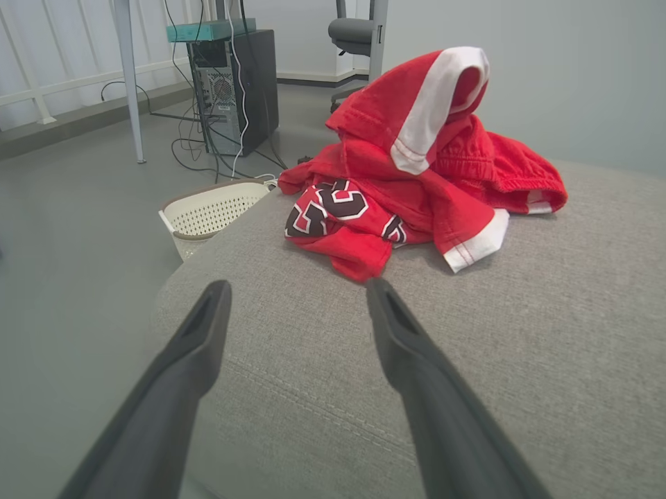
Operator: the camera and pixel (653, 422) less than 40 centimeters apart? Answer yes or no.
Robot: yes
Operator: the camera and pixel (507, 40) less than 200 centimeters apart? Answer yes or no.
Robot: yes
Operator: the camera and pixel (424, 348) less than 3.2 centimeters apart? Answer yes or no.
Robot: no
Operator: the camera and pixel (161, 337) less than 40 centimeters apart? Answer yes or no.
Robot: yes
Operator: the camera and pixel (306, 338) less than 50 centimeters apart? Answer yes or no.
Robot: yes
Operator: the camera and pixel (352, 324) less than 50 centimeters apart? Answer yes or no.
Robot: yes
